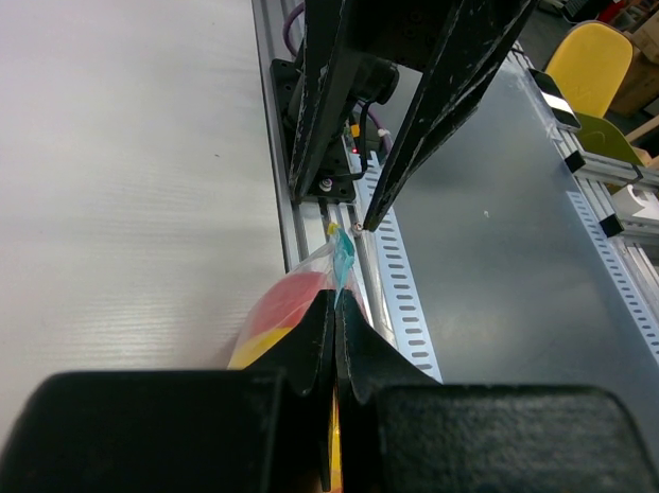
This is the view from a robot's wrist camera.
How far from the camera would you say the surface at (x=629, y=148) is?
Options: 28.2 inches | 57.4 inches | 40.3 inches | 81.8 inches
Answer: 57.4 inches
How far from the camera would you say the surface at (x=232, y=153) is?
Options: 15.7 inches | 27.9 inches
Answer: 15.7 inches
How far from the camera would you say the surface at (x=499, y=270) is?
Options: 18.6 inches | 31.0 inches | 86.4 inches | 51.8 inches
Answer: 18.6 inches
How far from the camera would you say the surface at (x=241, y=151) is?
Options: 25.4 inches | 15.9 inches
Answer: 15.9 inches
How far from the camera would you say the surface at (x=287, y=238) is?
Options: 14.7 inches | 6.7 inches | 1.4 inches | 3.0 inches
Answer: 14.7 inches
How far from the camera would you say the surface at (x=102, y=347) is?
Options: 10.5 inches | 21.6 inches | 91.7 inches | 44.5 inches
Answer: 10.5 inches
